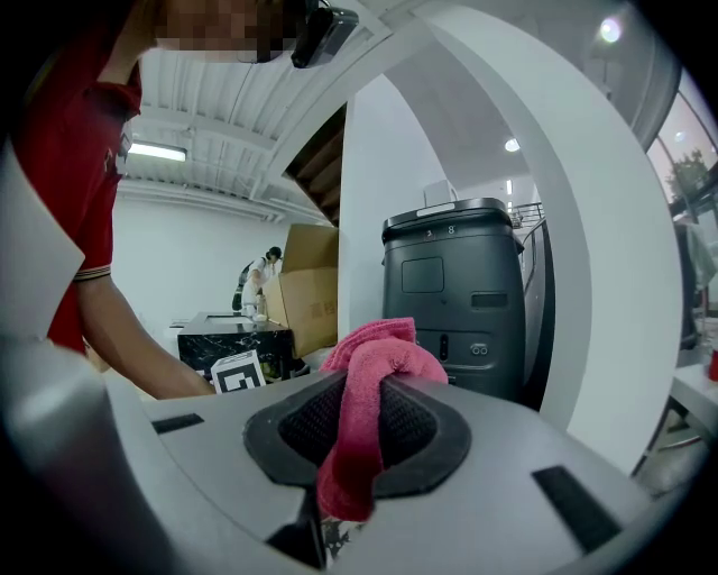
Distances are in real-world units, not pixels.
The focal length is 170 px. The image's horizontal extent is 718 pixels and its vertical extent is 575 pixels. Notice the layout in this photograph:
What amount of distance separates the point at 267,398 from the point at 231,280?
348.9cm

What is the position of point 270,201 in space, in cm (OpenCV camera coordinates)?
(-160.2, -148.9, 261.0)

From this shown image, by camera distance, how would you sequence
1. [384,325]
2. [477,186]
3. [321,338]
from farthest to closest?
[477,186] > [321,338] > [384,325]

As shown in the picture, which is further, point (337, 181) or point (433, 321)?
point (337, 181)

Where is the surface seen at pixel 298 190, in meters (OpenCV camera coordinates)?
(-0.992, -1.514, 2.394)

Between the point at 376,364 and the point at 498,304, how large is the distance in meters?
0.540

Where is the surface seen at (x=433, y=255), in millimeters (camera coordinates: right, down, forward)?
(254, -106, 566)

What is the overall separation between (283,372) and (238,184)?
10.497 ft

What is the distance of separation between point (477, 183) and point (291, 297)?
5.442m

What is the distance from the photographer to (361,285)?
870 millimetres

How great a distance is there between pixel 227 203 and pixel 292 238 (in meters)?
2.890

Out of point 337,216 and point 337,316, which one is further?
point 337,216

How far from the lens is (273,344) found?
722 mm

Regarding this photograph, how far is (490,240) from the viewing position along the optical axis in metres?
0.467

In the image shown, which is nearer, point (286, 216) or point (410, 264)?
point (410, 264)

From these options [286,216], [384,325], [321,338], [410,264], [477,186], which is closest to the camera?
[384,325]

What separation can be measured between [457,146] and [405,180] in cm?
292.4

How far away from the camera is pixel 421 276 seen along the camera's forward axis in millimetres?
586

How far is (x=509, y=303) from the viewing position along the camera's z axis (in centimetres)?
42.7

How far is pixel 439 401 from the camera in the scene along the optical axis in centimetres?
6.5

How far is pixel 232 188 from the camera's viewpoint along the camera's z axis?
236.2 cm

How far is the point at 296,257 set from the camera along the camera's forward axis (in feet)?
2.715

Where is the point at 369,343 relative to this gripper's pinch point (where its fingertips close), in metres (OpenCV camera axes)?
(0.012, -0.016, 0.000)

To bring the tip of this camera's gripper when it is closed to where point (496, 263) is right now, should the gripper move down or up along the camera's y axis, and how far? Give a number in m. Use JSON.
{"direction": "up", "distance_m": 0.124}

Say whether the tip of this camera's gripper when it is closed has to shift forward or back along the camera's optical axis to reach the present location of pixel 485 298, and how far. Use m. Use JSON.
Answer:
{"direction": "forward", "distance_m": 0.358}

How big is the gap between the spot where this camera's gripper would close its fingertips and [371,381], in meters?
0.018

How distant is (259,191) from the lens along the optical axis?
224.9 cm
